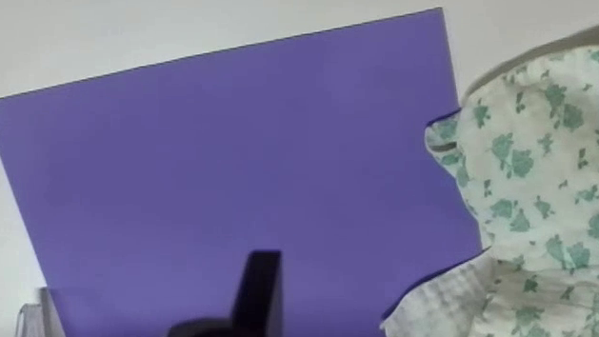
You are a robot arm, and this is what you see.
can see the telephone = N.
